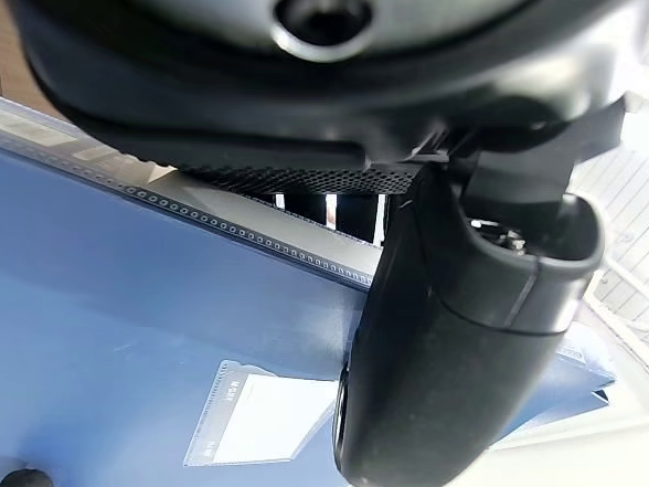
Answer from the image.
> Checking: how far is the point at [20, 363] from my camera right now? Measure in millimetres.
Approx. 116 millimetres.
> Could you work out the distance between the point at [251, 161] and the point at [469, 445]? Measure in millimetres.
Approx. 78 millimetres.
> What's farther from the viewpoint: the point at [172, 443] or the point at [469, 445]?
The point at [172, 443].
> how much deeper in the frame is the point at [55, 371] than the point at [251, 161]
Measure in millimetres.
Approx. 54 millimetres.
